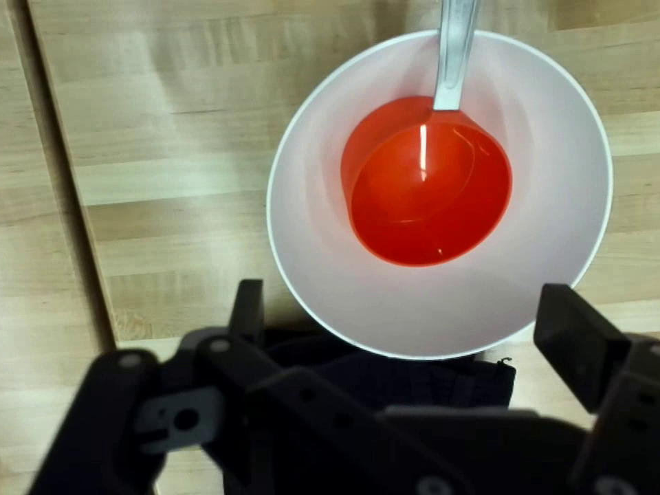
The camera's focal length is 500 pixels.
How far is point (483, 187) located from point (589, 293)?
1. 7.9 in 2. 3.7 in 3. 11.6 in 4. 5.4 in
4
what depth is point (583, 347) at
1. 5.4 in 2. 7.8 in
1
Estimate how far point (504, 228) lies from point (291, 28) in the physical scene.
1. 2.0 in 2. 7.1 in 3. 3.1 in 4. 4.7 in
2
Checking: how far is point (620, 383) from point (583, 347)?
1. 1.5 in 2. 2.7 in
1
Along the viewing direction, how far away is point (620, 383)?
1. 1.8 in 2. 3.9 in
2
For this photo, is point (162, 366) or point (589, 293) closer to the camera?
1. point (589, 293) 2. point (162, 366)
2
